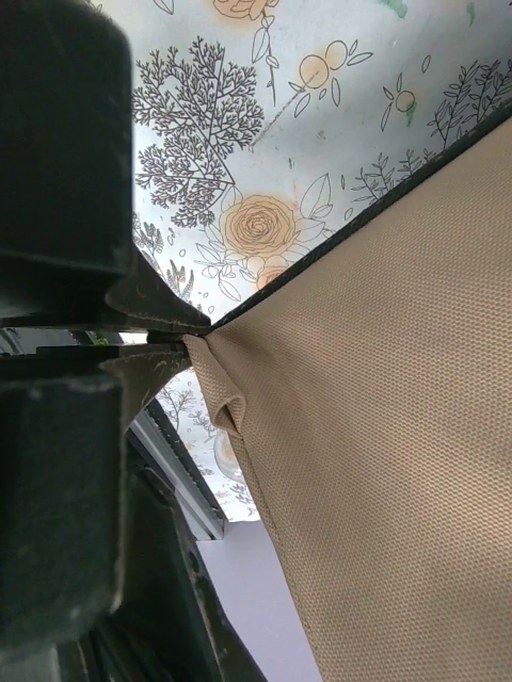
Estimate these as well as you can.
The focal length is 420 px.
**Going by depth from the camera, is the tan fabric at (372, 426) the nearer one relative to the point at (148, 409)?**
No

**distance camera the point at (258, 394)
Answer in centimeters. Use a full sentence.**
Looking through the camera, the point at (258, 394) is about 12.6 centimetres away.

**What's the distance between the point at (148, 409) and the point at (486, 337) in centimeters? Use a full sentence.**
The point at (148, 409) and the point at (486, 337) are 8.3 centimetres apart.

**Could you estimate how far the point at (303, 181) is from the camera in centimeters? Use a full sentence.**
The distance between the lens and the point at (303, 181) is 20.4 centimetres.

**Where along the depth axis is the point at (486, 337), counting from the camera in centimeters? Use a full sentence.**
The point at (486, 337) lies at roughly 10.2 centimetres from the camera.

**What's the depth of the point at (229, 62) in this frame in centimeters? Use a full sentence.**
From the look of it, the point at (229, 62) is 16.5 centimetres from the camera.

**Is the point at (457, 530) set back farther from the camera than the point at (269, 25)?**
No

